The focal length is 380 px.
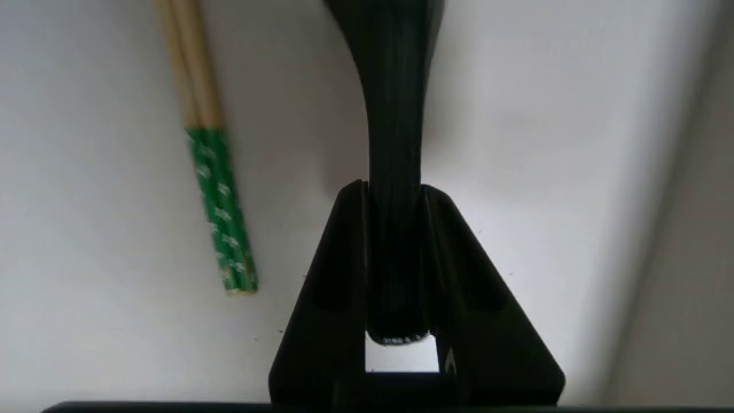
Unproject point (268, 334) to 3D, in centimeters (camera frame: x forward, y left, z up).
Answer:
(19.4, 4.9, -6.7)

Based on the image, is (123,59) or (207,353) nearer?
(123,59)

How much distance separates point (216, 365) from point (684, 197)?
250mm

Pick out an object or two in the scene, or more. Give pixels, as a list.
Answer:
- black utensil (396, 172)

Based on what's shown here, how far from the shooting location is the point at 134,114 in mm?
152

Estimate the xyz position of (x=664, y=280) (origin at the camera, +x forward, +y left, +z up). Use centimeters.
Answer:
(18.5, -15.1, -3.7)

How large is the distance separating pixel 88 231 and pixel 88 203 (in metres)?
0.013

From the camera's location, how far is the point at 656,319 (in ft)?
0.620

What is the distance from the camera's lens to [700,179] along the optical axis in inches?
6.64

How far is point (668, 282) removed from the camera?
183 mm

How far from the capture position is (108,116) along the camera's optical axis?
0.151 m

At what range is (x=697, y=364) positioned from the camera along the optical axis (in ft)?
0.559

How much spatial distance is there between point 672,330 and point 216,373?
0.235 meters

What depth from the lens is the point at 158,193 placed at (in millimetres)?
166

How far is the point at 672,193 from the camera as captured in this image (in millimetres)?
180

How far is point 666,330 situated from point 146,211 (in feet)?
0.847

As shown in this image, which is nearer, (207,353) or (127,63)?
(127,63)
